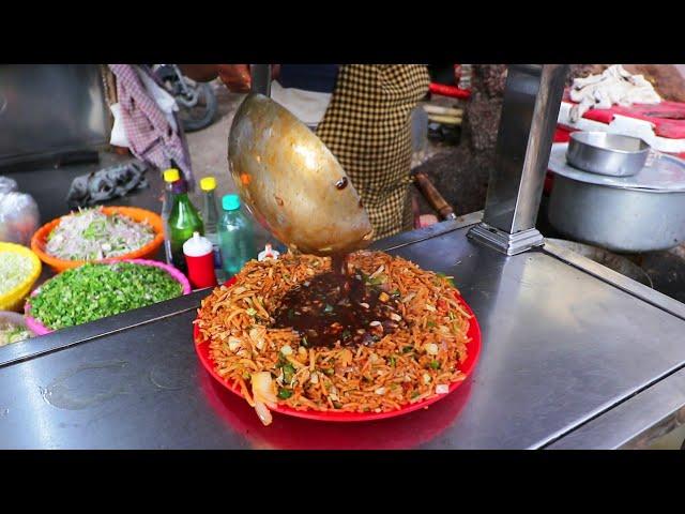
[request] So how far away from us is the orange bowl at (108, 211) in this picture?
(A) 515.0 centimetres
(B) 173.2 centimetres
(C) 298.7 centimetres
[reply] B
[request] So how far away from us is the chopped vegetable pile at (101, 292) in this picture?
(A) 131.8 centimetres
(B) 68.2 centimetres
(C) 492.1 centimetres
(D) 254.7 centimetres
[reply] A
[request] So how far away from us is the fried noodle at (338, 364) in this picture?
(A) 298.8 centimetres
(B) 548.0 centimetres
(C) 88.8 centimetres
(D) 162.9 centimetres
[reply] C
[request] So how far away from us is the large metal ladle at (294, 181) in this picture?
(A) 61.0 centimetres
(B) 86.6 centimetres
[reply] B
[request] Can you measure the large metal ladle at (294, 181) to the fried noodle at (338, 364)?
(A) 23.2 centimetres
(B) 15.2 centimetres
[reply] A
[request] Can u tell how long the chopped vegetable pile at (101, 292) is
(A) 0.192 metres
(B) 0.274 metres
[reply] B
